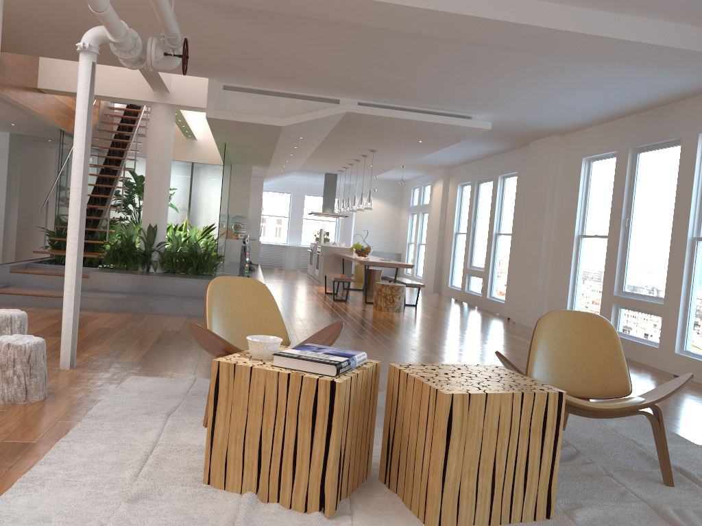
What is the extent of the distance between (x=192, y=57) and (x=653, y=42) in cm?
417

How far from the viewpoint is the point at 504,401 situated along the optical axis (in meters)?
2.29

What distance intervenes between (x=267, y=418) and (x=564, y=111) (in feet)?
19.4

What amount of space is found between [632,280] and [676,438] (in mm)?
3403

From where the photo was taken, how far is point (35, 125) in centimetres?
941

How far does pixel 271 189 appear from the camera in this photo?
665 inches

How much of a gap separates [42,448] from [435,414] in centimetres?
175

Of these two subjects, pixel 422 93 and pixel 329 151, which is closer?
pixel 422 93

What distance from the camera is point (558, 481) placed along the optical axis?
283 centimetres

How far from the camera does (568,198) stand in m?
8.12

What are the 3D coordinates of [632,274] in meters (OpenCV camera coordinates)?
(3.14, 0.13, 6.78)

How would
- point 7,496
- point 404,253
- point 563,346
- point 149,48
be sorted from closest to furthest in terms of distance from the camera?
point 7,496, point 563,346, point 149,48, point 404,253

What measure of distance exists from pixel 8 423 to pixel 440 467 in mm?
2134

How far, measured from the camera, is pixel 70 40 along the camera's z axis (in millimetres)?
5871

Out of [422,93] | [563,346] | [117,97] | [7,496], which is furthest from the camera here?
[117,97]

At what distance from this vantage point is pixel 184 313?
691 centimetres

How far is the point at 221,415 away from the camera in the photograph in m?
2.40

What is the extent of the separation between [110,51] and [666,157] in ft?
19.1

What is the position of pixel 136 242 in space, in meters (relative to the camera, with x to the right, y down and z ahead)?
(-3.07, -0.30, 8.67)

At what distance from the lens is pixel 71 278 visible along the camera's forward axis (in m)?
4.03

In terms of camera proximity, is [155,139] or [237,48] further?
[155,139]

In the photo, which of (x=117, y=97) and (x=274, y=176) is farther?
(x=274, y=176)

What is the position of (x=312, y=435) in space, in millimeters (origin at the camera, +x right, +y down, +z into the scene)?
(-145, 645, 2273)
